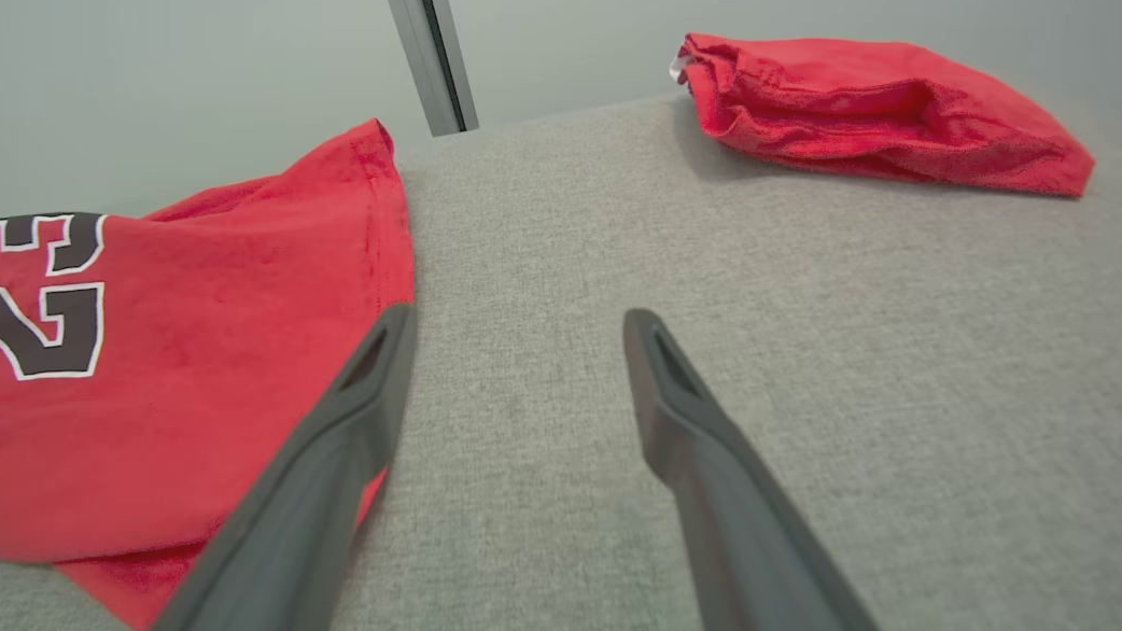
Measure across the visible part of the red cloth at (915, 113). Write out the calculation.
Actual size: about 15.4 cm
Opposite edges: (692, 92), (1063, 127)
Size in pixels = sqrt((1063 - 692)^2 + (127 - 92)^2) = 373 px
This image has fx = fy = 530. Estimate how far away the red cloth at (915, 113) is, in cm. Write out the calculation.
Depth = focal length * actual size / size in pixels = 530 * 15.4 / 373 = 21.9 cm
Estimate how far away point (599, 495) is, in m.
0.146
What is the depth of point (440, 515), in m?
0.150
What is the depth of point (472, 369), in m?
0.186
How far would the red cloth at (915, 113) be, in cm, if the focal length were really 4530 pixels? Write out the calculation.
Depth = focal length * actual size / size in pixels = 4530 * 15.4 / 373 = 187.0 cm
